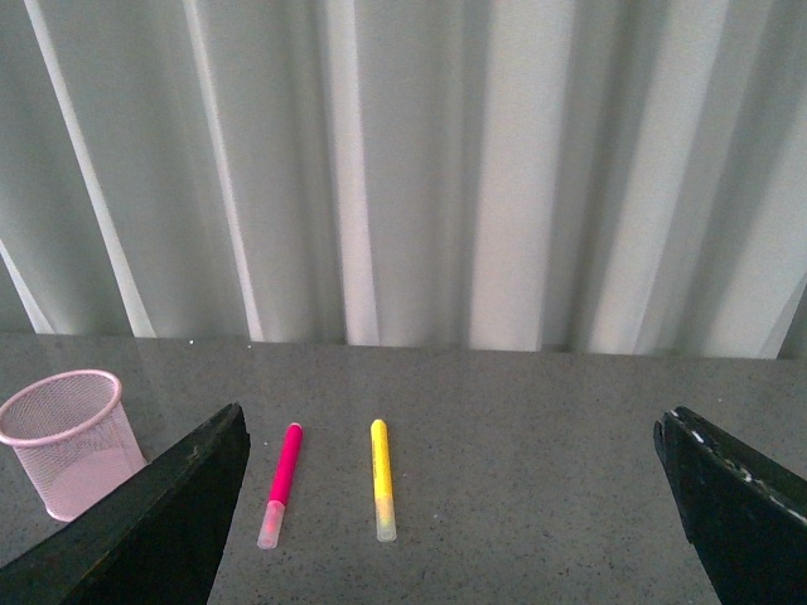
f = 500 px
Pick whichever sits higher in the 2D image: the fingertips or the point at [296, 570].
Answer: the fingertips
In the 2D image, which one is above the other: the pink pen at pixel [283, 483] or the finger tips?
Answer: the finger tips
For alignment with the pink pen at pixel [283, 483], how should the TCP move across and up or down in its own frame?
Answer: 116 mm to the left / 287 mm down
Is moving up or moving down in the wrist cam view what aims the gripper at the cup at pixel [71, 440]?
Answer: down
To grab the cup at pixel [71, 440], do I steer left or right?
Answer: left
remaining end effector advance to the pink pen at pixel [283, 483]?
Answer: 231 mm
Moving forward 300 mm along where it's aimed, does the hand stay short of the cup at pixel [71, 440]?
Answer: no
